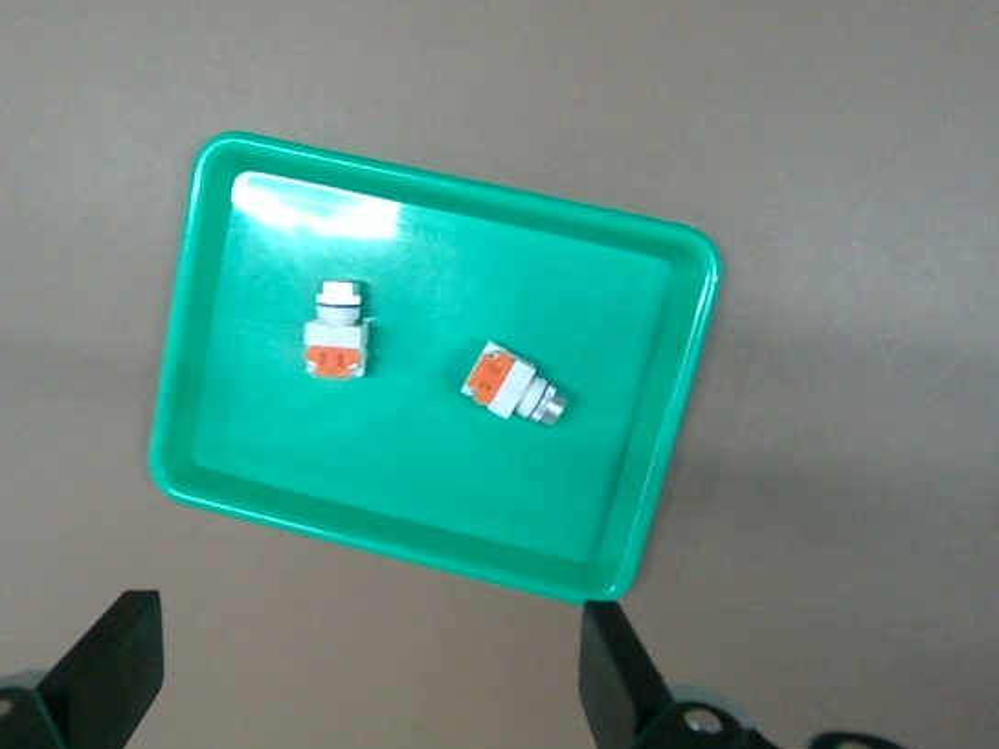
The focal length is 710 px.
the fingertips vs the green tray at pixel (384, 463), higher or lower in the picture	lower
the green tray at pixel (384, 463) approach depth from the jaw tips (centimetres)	33.1
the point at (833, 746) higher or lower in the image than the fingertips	lower
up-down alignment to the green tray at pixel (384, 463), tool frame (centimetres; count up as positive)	-3.1
